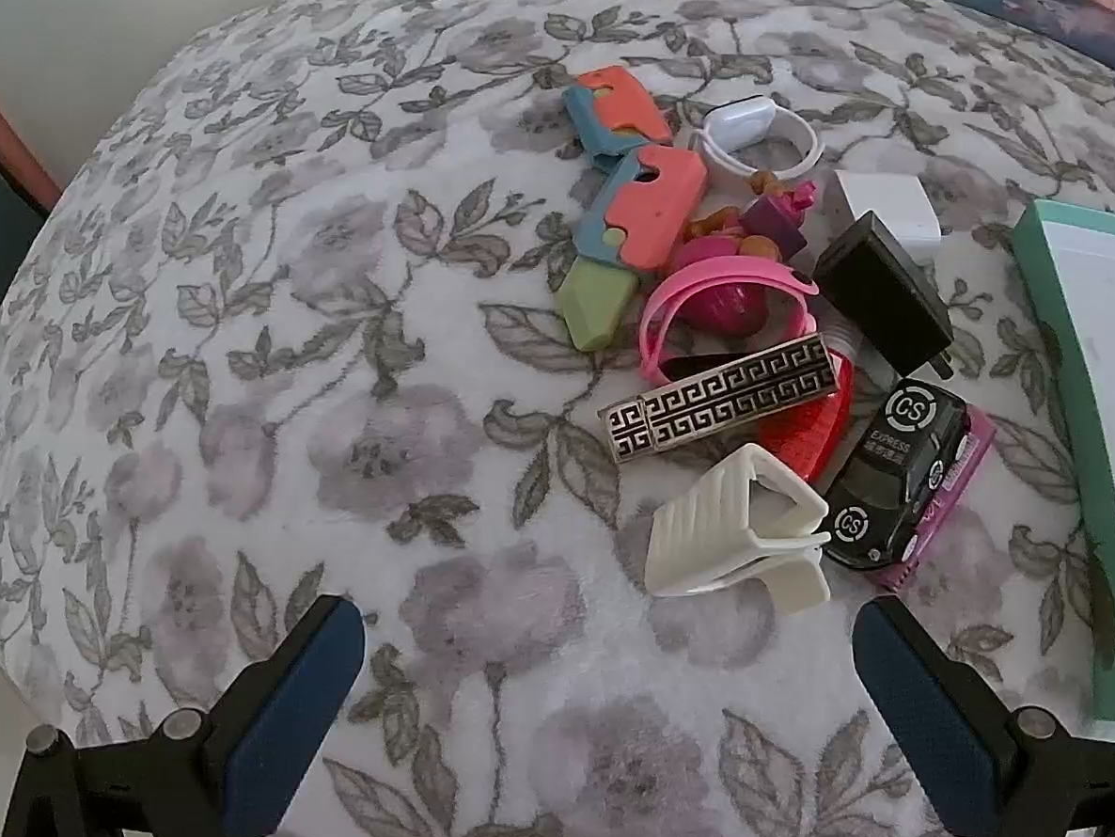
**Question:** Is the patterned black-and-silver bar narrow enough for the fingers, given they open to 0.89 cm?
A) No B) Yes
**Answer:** A)

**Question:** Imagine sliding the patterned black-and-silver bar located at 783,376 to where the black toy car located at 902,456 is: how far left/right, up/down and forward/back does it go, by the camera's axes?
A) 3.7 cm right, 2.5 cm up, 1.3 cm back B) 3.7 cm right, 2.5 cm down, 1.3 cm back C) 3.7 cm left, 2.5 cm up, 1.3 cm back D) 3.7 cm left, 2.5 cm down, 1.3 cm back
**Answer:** B)

